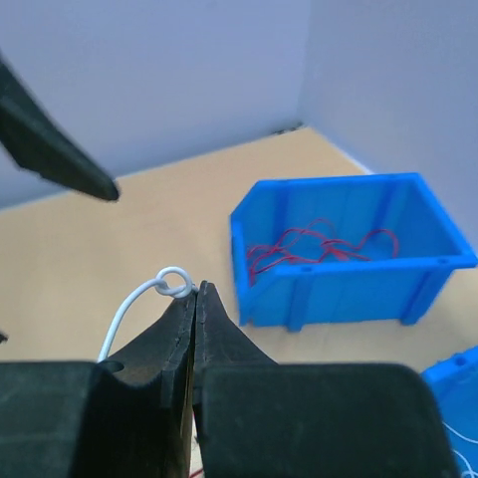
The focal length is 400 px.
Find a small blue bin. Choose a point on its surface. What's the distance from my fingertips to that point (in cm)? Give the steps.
Where the fingertips would meet: pixel (199, 292), depth ~ 14.9 cm
Small blue bin: pixel (292, 296), depth ~ 40.8 cm
Forward = object depth - fingertip depth = 40.8 - 14.9 = 25.9 cm
Right of the fingertips ~ 8.7 cm
Down from the fingertips ~ 3.7 cm
Distance = sqrt(forward**2 + right**2 + down**2) = sqrt(25.9**2 + 8.7**2 + 3.7**2) = 27.6 cm
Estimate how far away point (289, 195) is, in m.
0.484
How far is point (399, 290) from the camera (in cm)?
41.5
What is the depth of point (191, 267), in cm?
53.3
